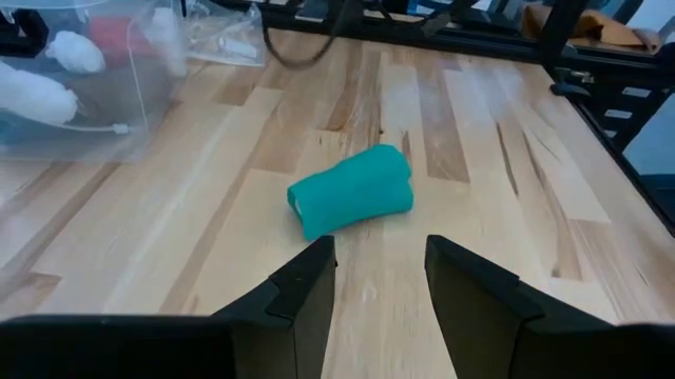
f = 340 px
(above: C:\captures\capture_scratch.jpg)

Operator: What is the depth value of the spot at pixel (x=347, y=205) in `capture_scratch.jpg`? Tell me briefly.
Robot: Approximately 28.8 centimeters.
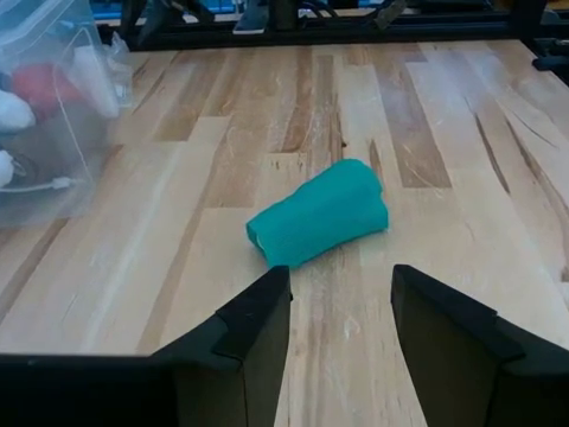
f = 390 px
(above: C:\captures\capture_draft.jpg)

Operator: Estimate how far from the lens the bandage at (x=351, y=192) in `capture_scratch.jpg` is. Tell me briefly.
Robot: Depth: 28.8 centimeters.
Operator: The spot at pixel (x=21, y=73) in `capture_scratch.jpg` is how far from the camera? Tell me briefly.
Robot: I'd estimate 29.8 centimeters.
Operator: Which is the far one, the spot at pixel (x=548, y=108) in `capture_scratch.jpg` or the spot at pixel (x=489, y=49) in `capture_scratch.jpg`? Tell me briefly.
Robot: The farther one is the spot at pixel (x=489, y=49) in `capture_scratch.jpg`.
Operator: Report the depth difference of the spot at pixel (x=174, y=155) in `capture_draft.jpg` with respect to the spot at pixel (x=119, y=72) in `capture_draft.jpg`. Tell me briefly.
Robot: About -11.4 centimeters.
